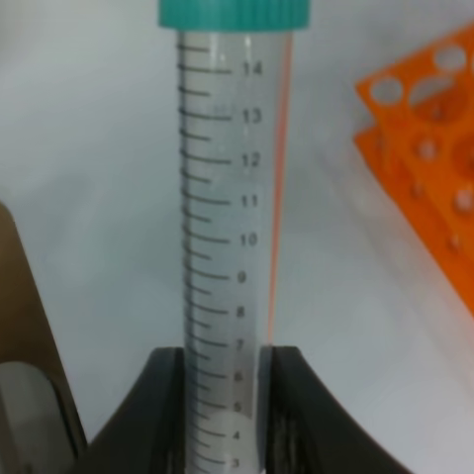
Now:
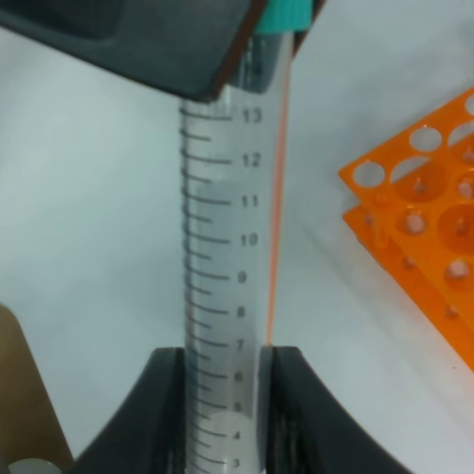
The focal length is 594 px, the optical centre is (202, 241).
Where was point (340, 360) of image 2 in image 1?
[333, 286]
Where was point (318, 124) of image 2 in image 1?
[337, 37]
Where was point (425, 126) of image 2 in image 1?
[450, 41]
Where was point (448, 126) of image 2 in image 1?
out of view
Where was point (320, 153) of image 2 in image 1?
[335, 69]
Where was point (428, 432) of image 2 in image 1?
[414, 364]
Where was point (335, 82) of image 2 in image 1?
out of view
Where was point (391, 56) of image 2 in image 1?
out of view
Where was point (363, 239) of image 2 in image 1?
[371, 164]
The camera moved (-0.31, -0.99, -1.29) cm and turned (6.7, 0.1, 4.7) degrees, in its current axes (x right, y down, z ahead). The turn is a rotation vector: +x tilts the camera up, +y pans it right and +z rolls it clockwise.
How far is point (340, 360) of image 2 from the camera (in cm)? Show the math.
Same point in image 1: (333, 286)
Lens distortion: small
With the camera's turn undone = (333, 286) rotated by (-6.7, -0.1, -4.7) degrees = (340, 346)
Shift in y = 346 - 360 = -14 px
Pixels from centre = 346 - 241 = 105 px
Depth = (focal length · move down - pixels from centre · move ahead) / shift = (594 · (-0.99) - 105 · (-1.29)) / (-14) = (-588.06 - (-135.45)) / (-14) = -452.61 / (-14) = 32.3 cm
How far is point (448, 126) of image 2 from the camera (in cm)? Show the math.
Same point in image 1: out of view, so can't triangulate
Depth ≈ 30.8 cm
